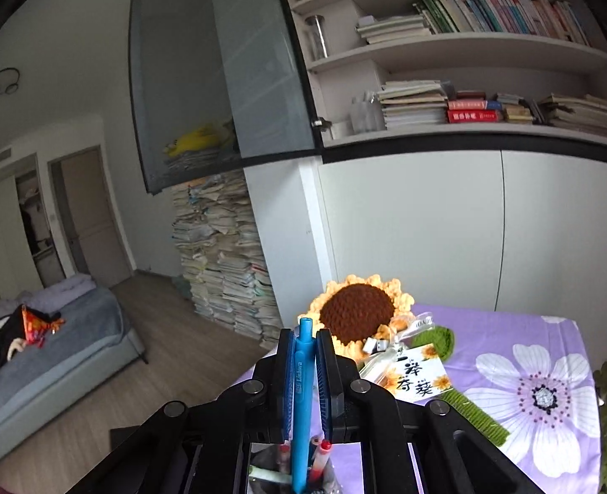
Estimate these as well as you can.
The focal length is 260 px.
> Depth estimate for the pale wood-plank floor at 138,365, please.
Seen from the camera, the pale wood-plank floor at 138,365 lies at a depth of 119.0 cm.
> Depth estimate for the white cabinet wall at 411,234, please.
Seen from the camera, the white cabinet wall at 411,234 lies at a depth of 65.4 cm.
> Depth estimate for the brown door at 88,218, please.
Seen from the camera, the brown door at 88,218 lies at a depth of 268.8 cm.
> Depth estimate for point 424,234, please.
Seen from the camera, point 424,234 lies at a depth of 63.1 cm.
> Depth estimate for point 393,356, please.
Seen from the camera, point 393,356 lies at a depth of 30.6 cm.
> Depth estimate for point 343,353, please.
Seen from the camera, point 343,353 lies at a depth of 37.4 cm.
